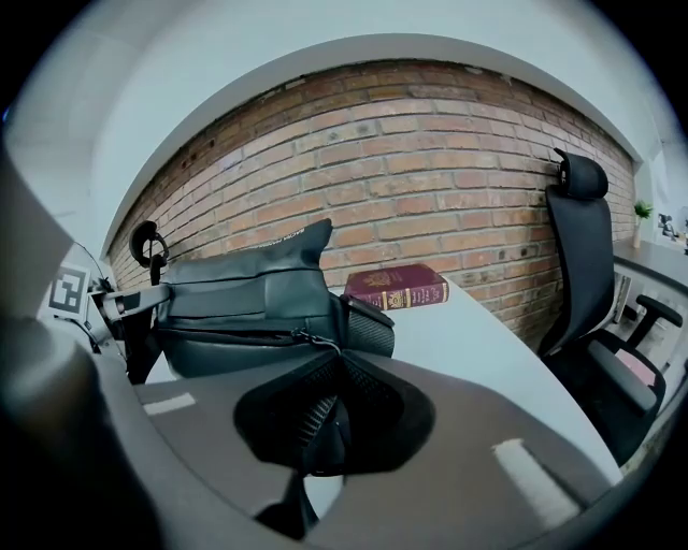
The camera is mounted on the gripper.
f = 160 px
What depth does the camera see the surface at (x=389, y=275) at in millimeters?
396 millimetres
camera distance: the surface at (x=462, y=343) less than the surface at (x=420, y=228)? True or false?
true
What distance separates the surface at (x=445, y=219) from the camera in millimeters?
393 millimetres
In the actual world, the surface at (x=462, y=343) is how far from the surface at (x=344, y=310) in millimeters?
219 millimetres
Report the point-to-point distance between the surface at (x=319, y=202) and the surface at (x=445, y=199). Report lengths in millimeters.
350 millimetres
